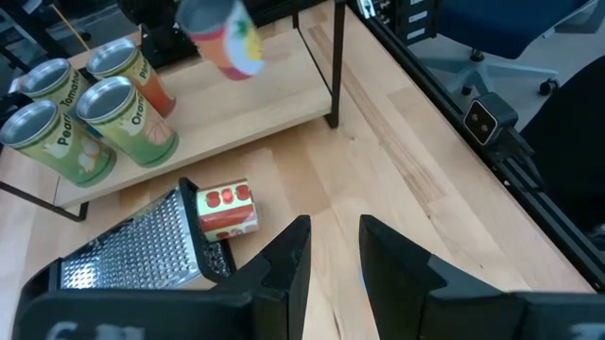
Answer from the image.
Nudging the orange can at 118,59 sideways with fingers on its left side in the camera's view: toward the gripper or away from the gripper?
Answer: toward the gripper
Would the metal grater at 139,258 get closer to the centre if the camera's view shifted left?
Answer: yes
